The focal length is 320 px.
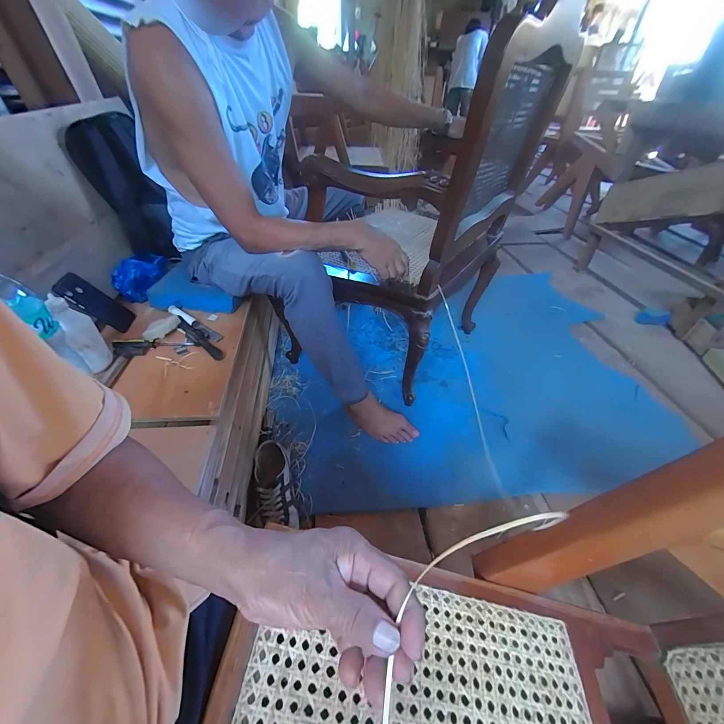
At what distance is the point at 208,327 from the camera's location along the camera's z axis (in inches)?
31.28

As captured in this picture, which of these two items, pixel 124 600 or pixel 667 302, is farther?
pixel 667 302

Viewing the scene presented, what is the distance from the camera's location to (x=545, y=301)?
1.415m

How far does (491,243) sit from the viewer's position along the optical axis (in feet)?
3.354

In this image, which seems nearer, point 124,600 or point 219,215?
point 124,600

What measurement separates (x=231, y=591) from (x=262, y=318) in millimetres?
885

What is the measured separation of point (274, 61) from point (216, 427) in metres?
0.715

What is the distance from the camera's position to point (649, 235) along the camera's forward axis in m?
2.041

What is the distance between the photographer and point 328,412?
3.179 ft

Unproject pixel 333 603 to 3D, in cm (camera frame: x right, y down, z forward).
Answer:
(-1.7, 14.6, 19.6)

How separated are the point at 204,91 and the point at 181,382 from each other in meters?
0.521

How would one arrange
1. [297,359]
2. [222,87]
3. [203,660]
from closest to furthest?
[203,660] → [222,87] → [297,359]

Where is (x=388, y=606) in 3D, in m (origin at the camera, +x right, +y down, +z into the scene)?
(0.017, 0.158, 0.210)

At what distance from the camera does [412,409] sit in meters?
1.022

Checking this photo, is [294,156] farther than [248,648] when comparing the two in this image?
Yes

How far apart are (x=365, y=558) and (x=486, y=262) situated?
1.027m

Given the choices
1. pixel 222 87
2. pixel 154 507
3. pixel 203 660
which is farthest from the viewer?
pixel 222 87

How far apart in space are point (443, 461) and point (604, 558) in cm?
53.4

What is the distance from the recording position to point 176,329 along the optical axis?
77.1 cm

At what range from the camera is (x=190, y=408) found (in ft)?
2.064

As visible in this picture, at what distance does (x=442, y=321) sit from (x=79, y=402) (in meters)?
1.163

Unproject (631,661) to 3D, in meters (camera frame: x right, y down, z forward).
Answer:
(0.483, 0.537, 0.583)

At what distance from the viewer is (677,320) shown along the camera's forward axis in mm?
1264
